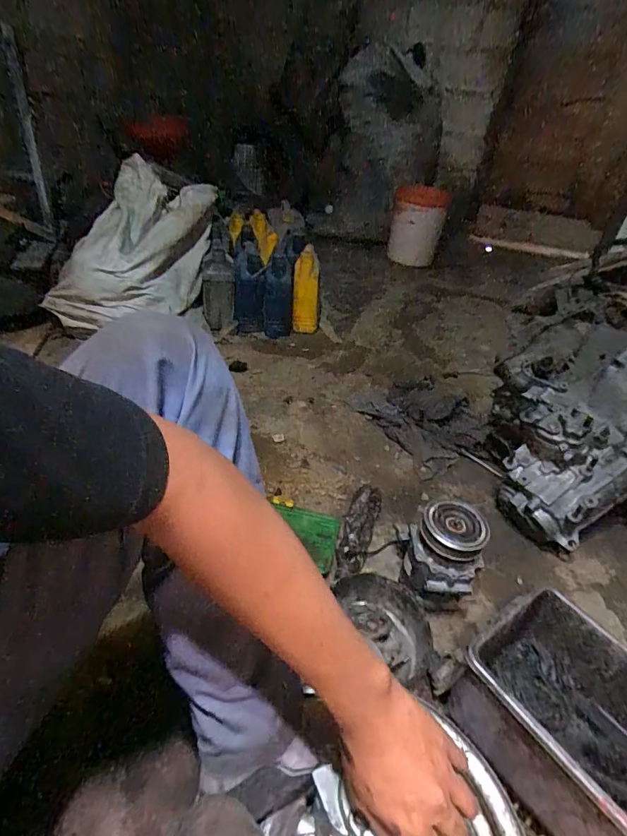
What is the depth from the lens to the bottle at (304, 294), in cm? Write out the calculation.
Edge pixels: (307, 244), (307, 334)
Actual size across the line of sight ≈ 33.7 cm
Size in pixels = 334 − 244 = 90 px
Focal length ≈ 440 px
Depth = focal length × actual size / size in pixels = 440 × 33.7 / 90 = 164.8 cm
